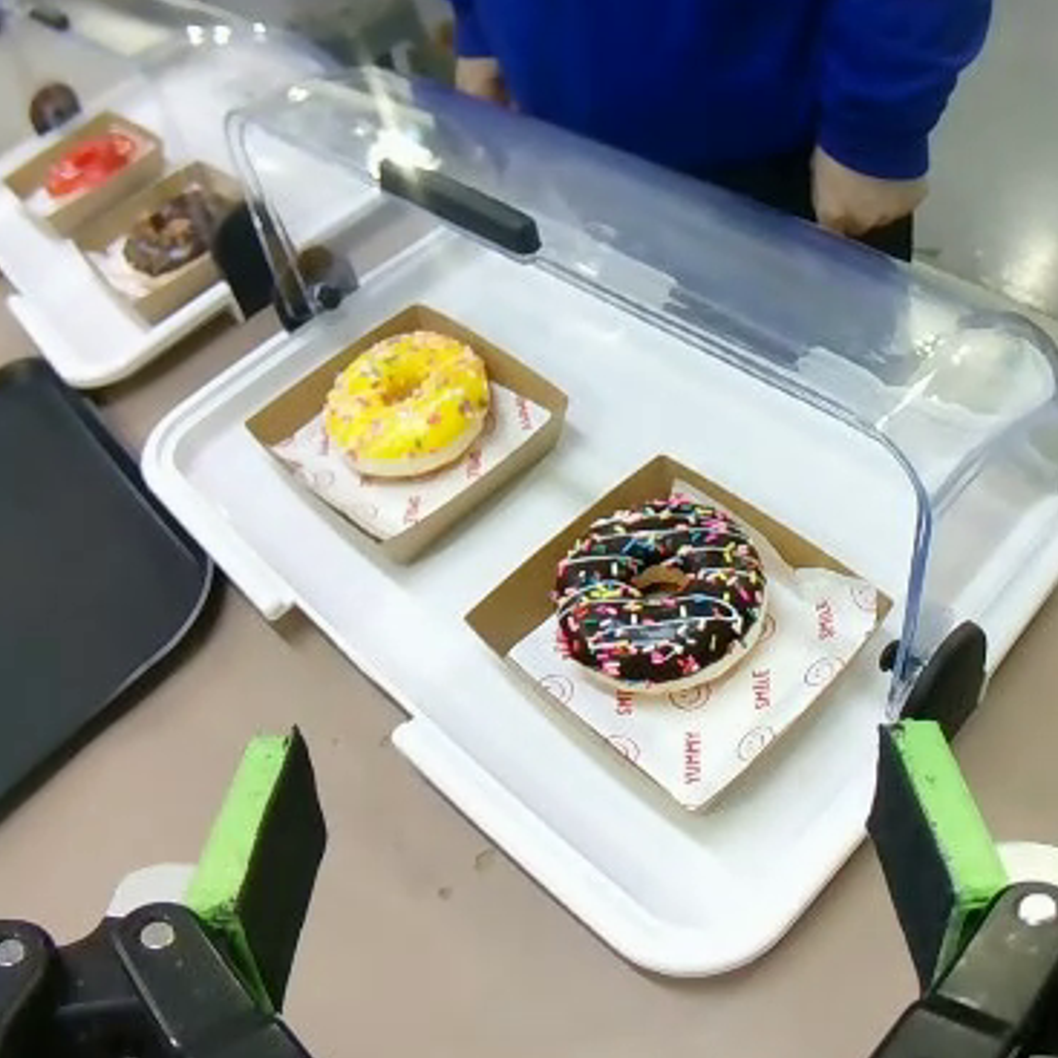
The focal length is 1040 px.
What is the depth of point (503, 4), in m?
0.768
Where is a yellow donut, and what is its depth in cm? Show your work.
Location: (407, 407)
Edge pixels: (353, 462), (469, 346)
Span in pixels = sqrt((469 - 353)^2 + (462 - 346)^2) = 164 px
True span: about 9.1 cm
Depth = focal length * true span / span in pixels = 1040 * 9.1 / 164 = 57.7 cm
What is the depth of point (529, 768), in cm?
43.0
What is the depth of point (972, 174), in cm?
234.7
